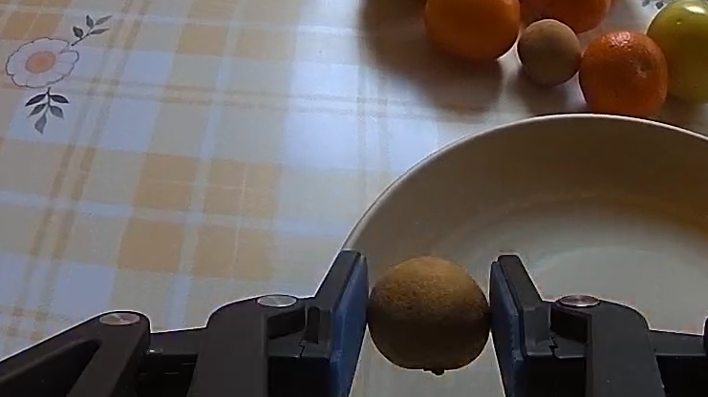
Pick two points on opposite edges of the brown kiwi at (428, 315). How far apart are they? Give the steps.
Physical size ≈ 2.3 cm
Opposite edges: (428, 256), (428, 370)
Size in pixels = 370 - 256 = 114 px
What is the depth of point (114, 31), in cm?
28.1
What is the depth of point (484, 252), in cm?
22.2
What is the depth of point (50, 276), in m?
0.19
